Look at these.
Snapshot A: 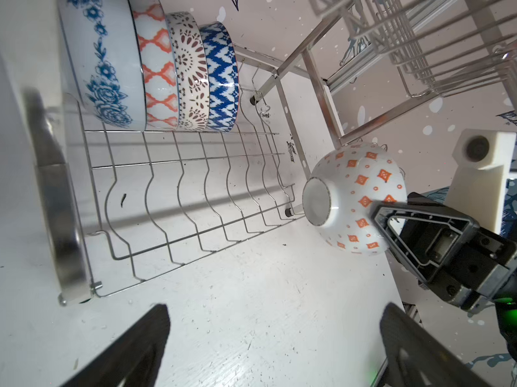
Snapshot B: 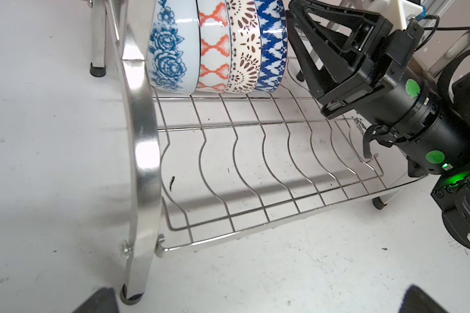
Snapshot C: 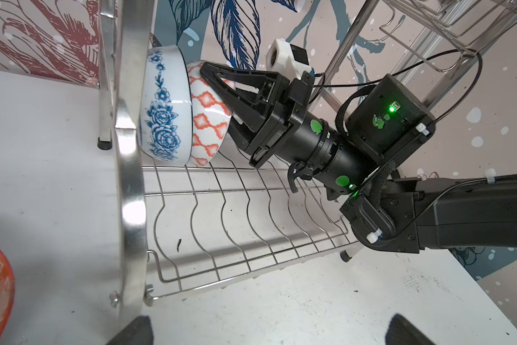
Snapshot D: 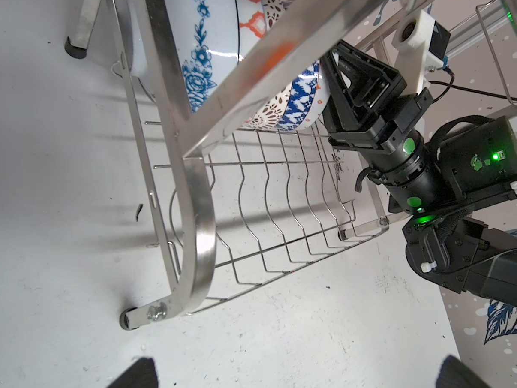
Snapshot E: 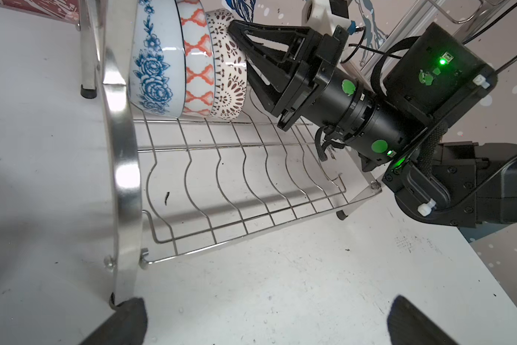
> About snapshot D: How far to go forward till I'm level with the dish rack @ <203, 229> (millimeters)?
Approx. 59 mm.
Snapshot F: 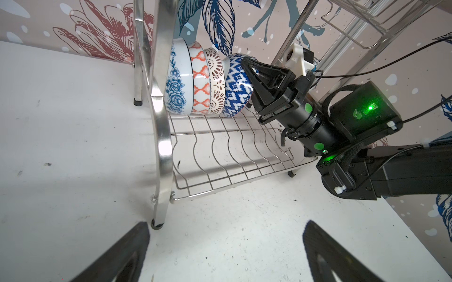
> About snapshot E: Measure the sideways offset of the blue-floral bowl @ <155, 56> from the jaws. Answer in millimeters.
88 mm to the left.
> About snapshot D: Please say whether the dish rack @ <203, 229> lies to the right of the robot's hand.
Nope.
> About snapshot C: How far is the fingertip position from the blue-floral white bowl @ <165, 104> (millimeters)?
Approx. 192 mm.
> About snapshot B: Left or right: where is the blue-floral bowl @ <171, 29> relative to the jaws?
Left.
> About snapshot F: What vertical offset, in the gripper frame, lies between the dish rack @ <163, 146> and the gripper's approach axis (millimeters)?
23 mm up.
